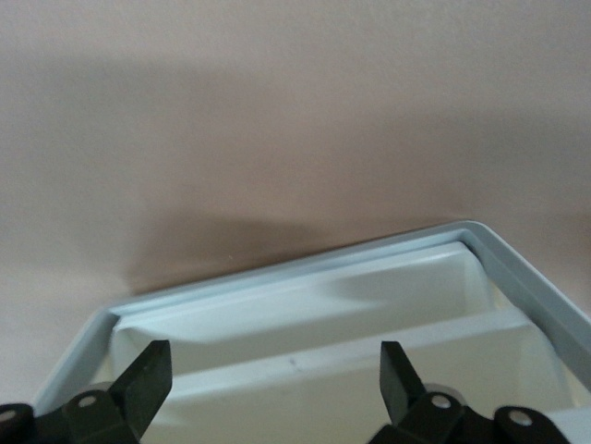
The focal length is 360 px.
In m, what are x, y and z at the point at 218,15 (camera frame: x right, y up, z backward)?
(-0.043, 0.112, -0.190)

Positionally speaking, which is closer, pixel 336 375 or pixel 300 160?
pixel 336 375

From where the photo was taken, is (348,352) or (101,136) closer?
(348,352)

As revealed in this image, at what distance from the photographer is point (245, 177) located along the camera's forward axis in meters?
0.233

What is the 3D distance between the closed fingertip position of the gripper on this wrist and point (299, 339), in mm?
105

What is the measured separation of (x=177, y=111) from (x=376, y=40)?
12.1cm

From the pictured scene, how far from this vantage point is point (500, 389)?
187mm

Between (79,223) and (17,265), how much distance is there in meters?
0.069

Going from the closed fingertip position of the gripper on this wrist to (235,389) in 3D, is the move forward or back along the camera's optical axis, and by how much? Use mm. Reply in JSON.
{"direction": "forward", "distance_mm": 20}

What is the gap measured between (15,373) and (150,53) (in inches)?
12.36

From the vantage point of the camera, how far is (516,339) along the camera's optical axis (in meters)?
0.174

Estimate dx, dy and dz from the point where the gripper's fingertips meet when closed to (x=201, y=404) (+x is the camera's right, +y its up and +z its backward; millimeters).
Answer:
(-41, -33, -25)

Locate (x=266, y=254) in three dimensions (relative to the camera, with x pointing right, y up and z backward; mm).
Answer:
(-23, -21, -261)

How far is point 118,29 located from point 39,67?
2.11 inches

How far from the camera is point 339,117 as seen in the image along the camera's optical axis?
0.705ft

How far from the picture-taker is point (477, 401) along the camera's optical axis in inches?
7.53

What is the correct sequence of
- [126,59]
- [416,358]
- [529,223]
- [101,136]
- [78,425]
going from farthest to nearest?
1. [529,223]
2. [101,136]
3. [126,59]
4. [416,358]
5. [78,425]

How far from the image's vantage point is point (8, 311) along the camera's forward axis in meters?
0.289

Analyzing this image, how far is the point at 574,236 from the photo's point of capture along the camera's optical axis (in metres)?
0.253

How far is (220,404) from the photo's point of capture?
18.9cm

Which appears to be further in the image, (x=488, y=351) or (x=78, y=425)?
(x=488, y=351)

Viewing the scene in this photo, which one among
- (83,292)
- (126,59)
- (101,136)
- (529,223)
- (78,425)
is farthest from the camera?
(83,292)

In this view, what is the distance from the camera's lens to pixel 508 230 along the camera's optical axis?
251 millimetres

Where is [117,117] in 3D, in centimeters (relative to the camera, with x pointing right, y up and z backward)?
(-10.9, 6.5, -21.5)

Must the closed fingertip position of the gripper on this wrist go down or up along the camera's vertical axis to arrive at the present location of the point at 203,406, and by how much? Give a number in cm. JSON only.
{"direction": "down", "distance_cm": 3.4}

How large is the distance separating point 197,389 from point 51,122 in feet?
0.593

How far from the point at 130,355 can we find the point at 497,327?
230 millimetres
